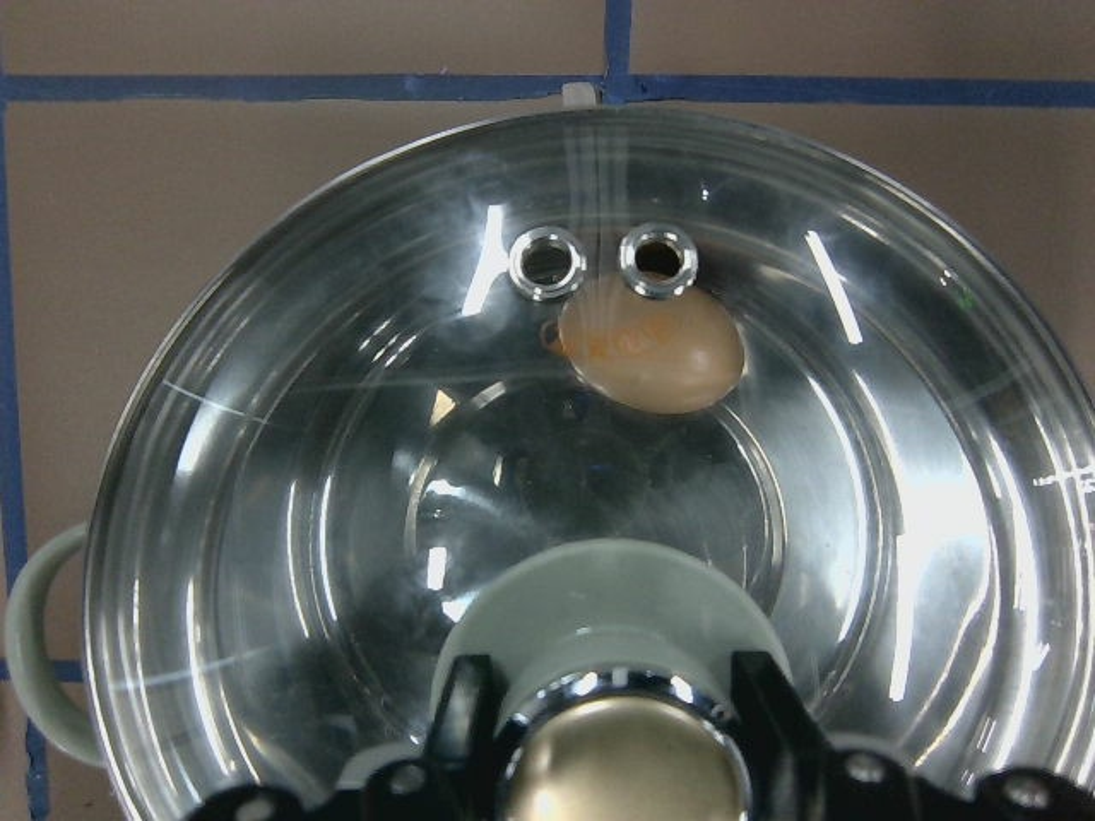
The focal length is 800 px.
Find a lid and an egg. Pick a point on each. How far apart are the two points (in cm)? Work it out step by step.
Lid: at (385, 414), depth ≈ 26.1 cm
Egg: at (656, 354), depth ≈ 24.8 cm
Offset across the image ≈ 8.9 cm
Depth offset = 26.1 - 24.8 = 1.3 cm
Distance = √(offset across the image² + depth offset²) = √(8.9² + 1.3²) = 9.0 cm
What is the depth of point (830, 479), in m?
0.260
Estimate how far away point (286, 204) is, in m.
0.311
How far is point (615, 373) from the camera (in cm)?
25.5
